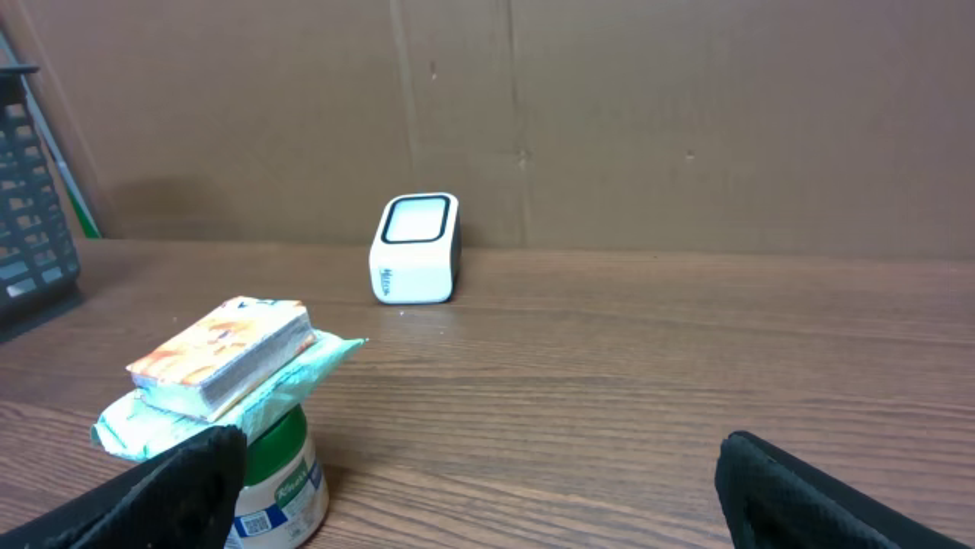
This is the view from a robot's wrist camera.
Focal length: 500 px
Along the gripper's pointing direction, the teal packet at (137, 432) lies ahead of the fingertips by 10.6 centimeters.
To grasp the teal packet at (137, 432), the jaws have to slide left.
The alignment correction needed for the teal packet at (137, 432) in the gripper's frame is 16.3 centimeters to the left and 9.3 centimeters down.
